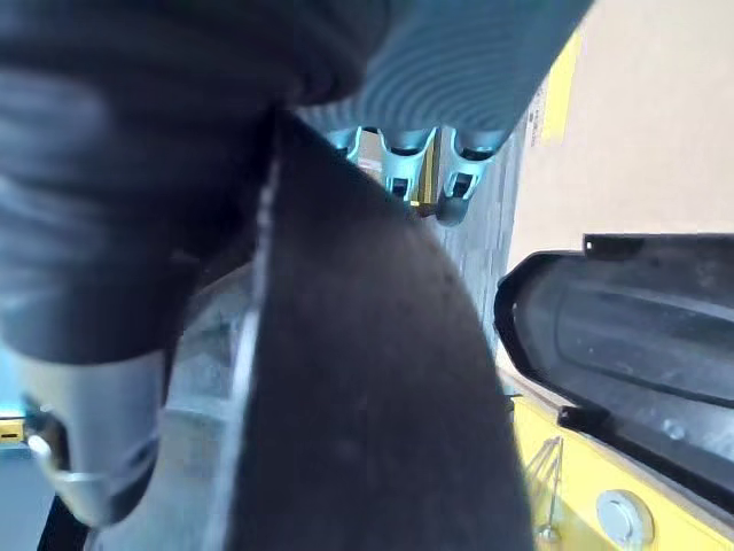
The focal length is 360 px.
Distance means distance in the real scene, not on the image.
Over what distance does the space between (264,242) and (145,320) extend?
0.078 ft

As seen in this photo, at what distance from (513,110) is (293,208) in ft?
0.227

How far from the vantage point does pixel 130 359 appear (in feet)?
0.199

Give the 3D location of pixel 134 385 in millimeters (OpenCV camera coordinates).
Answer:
(-37, 16, 63)

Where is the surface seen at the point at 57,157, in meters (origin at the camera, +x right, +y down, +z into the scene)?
(-0.037, -0.017, 0.045)

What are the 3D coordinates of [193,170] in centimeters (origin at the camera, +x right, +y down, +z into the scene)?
(-2.3, -1.8, 5.3)

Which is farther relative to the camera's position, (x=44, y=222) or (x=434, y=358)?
(x=434, y=358)

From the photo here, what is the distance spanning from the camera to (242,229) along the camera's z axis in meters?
0.062

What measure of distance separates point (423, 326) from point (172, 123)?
5.4 centimetres

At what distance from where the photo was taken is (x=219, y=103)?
5.1 cm

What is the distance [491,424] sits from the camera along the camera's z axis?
0.074 m

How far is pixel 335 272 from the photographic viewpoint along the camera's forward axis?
6.3 cm

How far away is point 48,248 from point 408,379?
0.193ft

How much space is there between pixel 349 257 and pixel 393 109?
0.140 feet

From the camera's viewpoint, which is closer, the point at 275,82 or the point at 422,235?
the point at 275,82

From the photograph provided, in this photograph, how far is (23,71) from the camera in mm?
41

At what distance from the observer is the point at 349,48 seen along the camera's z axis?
6.3 centimetres

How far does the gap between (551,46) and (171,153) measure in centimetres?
7.8

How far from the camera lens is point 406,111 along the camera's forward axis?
87 mm

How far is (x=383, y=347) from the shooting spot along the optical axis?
64 mm
